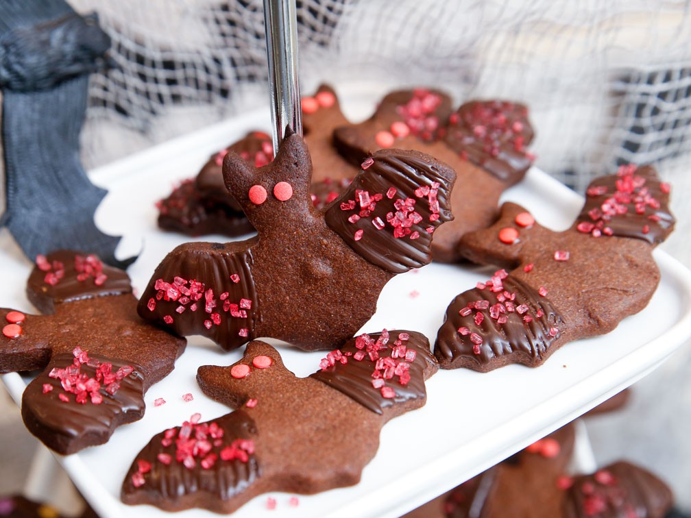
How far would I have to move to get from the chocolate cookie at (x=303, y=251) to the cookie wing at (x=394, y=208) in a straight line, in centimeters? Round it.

3 cm

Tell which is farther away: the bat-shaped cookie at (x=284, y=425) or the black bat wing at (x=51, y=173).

the black bat wing

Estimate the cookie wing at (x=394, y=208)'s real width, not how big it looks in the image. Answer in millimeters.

27 mm

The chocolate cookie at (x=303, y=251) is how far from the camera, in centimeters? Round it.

34 cm

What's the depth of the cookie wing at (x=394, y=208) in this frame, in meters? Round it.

0.33 m

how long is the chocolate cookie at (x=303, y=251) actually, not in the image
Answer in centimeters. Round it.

10 cm

